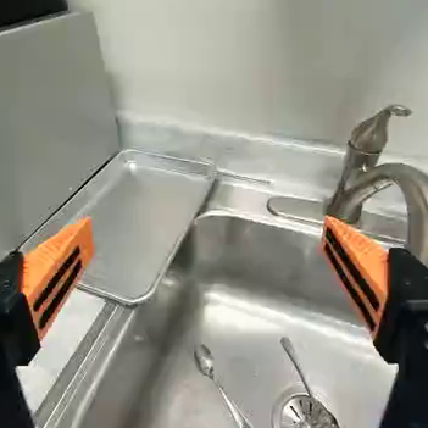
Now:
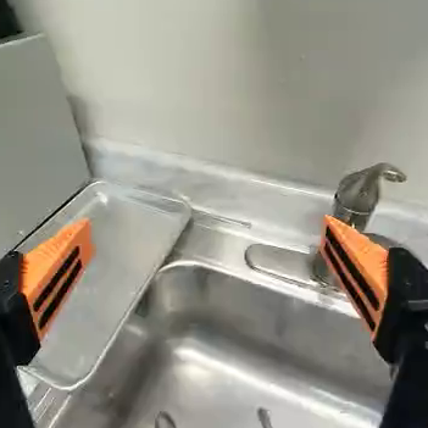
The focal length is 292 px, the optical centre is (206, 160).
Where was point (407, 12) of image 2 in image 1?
out of view
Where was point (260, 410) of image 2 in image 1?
[283, 338]
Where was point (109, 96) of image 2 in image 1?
[139, 71]
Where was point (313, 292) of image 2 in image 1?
hidden
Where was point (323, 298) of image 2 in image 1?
hidden
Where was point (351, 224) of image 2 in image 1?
[363, 165]
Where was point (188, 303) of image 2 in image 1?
[216, 251]
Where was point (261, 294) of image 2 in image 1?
[284, 236]
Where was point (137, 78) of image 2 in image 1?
[167, 52]
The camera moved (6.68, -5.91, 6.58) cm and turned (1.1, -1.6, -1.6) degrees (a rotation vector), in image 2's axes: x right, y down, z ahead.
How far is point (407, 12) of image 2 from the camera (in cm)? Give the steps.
In image 1: out of view, so can't triangulate
Depth by eye ≈ 33.5 cm
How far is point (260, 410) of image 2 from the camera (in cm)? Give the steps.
In image 1: (283, 338)
Lens distortion: small
Without the rotation = (283, 338) rotated by (-1.1, 1.6, 1.6) degrees = (288, 349)
Disparity in y = 349 - 410 = -61 px
Pixels from centre = 349 - 160 = 189 px
Depth = (focal length · move down - pixels from centre · move ahead) / disparity = (292 · (-5.91) - 189 · 6.58) / (-61) = (-1725.72 - 1243.62) / (-61) = -2969.34 / (-61) = 48.7 cm
